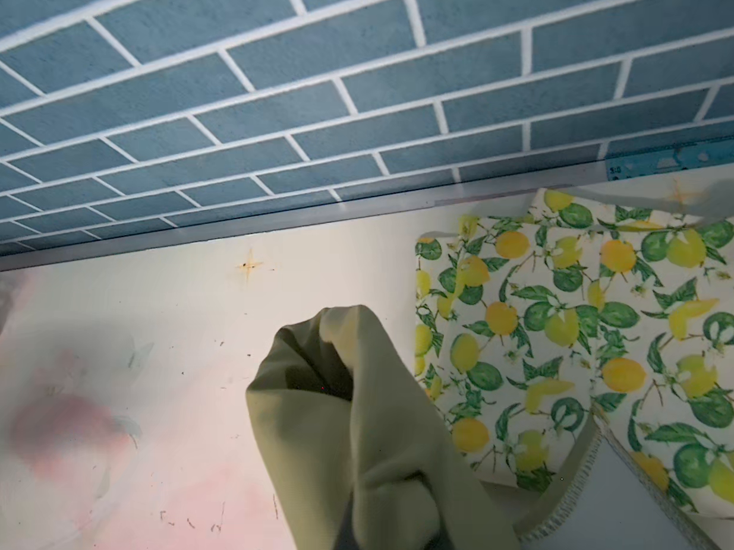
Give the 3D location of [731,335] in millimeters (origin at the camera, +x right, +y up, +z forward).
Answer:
(214, -33, 226)

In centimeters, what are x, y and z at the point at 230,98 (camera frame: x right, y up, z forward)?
(-9.9, 12.2, 29.9)

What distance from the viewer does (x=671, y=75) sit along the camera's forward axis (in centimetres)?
25.6

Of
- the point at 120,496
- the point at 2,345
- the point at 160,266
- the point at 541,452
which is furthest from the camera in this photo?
the point at 2,345

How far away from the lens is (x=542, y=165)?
0.352 meters

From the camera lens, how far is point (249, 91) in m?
0.291

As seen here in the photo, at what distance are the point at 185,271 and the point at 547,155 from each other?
37.6cm

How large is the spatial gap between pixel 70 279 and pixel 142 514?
0.284m

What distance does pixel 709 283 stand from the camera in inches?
9.53

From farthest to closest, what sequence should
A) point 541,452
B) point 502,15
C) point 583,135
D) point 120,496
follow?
point 120,496, point 583,135, point 541,452, point 502,15

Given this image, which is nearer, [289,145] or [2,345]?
[289,145]

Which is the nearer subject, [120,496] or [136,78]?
[136,78]

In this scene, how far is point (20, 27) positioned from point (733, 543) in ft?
1.671

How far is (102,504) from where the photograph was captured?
0.380 m

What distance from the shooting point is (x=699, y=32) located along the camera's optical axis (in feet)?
0.748

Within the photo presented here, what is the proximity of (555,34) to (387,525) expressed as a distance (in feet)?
0.868

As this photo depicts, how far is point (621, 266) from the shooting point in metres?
0.270

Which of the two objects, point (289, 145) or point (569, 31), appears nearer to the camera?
point (569, 31)

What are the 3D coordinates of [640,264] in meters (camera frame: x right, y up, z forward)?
(0.188, 0.007, 0.267)

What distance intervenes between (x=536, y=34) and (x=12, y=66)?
0.348 m

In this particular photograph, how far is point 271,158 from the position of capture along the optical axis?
1.194 ft

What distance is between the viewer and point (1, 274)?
55.1 cm

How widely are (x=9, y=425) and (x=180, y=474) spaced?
240 mm
